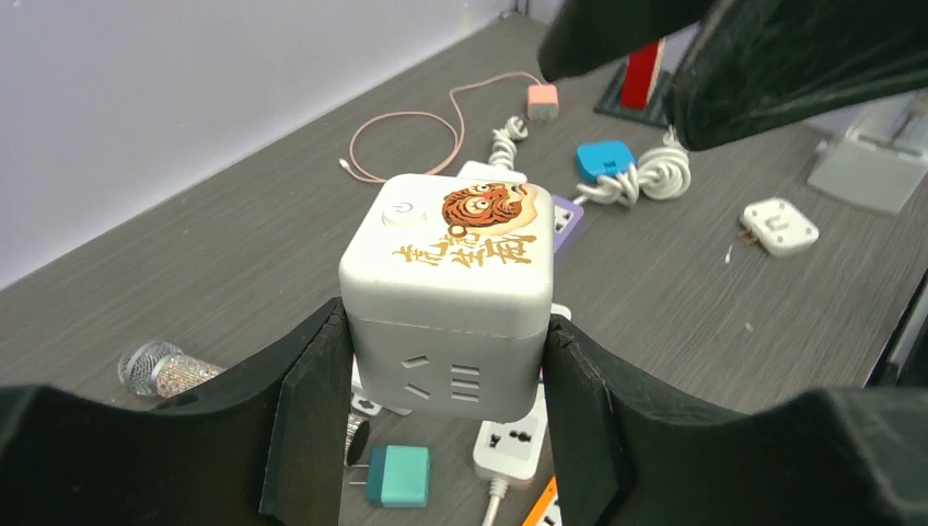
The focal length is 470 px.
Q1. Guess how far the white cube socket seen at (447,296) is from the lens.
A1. It's roughly 11.3 centimeters from the lens.

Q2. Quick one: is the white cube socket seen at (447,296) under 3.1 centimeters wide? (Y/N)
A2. N.

